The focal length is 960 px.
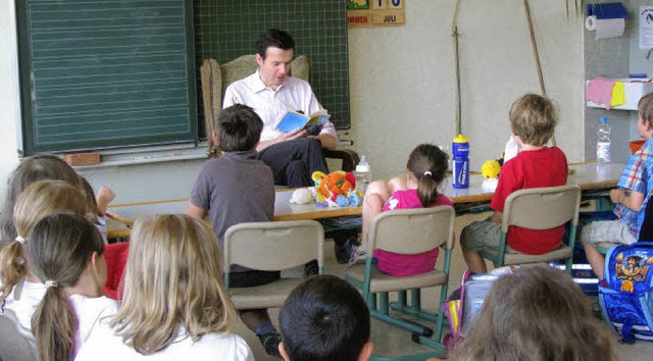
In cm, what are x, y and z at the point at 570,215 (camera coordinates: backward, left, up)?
(-428, -109, -16)

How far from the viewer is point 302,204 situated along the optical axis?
4.30 m

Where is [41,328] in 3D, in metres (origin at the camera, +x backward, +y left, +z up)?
(-2.54, 0.75, -0.39)

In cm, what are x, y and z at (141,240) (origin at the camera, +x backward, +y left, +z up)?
(-234, 45, -15)

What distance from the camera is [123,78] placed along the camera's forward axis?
6.04 m

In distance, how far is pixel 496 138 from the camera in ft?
24.5

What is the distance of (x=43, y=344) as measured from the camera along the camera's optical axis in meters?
2.53

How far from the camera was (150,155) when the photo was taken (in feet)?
20.6

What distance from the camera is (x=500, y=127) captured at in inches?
294

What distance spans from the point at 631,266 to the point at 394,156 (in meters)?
3.19

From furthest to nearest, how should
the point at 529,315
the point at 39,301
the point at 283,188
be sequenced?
the point at 283,188
the point at 39,301
the point at 529,315

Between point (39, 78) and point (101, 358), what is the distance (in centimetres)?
382

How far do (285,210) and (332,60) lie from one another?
2.68 m

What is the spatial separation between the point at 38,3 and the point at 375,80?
2.47m

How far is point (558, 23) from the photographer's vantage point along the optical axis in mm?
7480

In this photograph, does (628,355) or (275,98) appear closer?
(628,355)

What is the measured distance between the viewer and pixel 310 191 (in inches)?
172

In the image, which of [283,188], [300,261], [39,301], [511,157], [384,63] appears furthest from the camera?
[384,63]

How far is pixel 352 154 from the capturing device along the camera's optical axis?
6.00m

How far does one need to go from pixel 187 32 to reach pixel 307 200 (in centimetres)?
228

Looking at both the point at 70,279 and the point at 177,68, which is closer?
the point at 70,279

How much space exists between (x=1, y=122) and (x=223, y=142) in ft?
8.58

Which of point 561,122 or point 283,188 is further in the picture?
point 561,122
